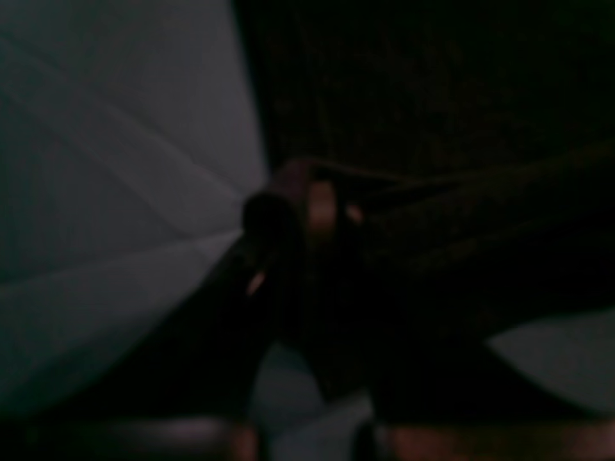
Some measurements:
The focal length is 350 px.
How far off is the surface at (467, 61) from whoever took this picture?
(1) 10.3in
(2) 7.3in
(2) 7.3in
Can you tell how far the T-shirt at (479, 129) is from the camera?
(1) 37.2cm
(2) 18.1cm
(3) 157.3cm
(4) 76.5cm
(2) 18.1cm
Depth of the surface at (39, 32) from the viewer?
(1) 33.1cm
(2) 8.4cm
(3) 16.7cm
(3) 16.7cm
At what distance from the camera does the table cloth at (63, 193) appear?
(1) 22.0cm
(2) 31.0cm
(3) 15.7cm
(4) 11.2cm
(3) 15.7cm
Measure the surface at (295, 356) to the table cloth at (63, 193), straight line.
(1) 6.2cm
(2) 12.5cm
(2) 12.5cm
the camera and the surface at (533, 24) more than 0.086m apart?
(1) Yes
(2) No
(1) Yes
